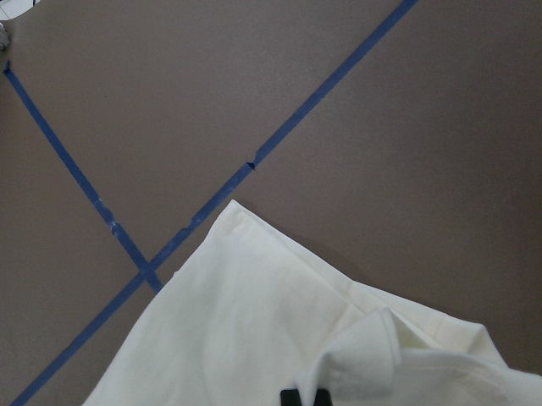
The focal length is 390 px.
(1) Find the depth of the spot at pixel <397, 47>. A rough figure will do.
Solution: 32 centimeters
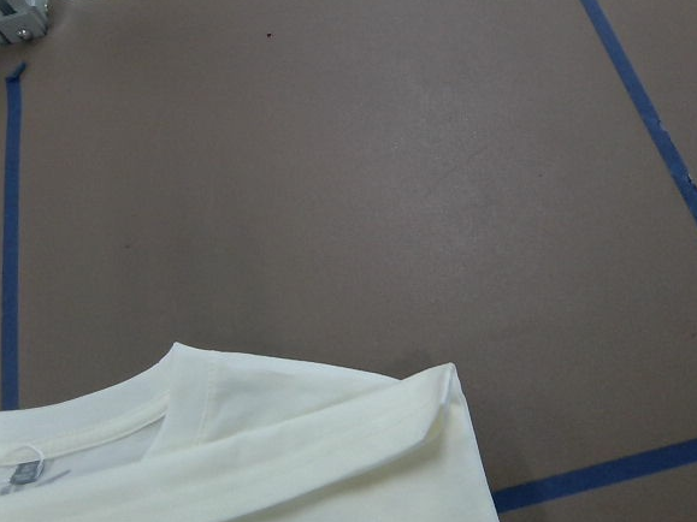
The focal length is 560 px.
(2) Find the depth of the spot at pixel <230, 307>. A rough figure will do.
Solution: 32 centimeters
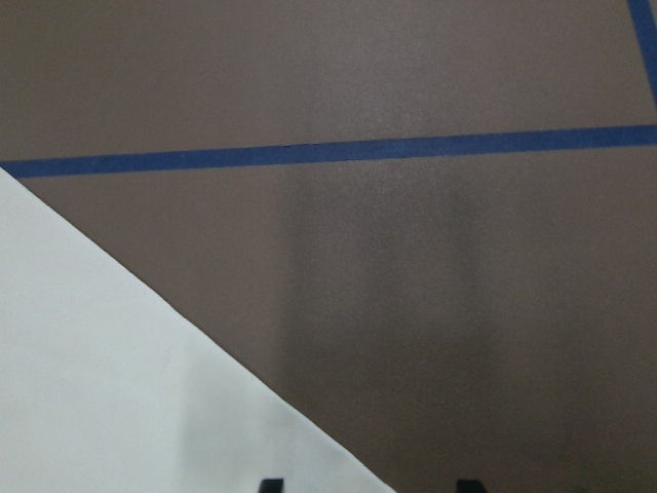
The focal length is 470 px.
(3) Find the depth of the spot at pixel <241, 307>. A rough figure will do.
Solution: 20 centimeters
